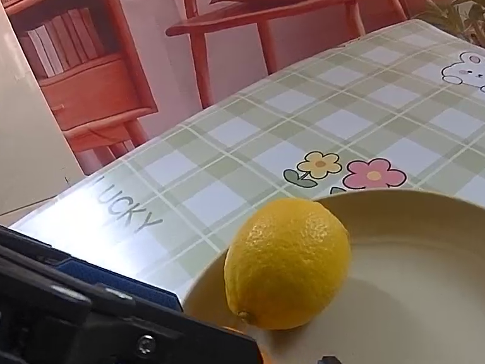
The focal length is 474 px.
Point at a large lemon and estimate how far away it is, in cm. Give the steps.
Pixel: (289, 261)
Edge pixels: (250, 324), (322, 205)
Apparent size = √((322 − 250)² + (324 − 205)²) = 139 px
Physical size ≈ 6.2 cm
Depth = focal length × physical size ÷ apparent size = 474 × 6.2 ÷ 139 = 21.1 cm
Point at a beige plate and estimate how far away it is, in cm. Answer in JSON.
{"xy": [477, 302], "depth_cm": 21.1}
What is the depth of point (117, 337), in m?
0.100
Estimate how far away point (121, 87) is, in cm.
79.4
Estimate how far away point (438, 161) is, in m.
0.300
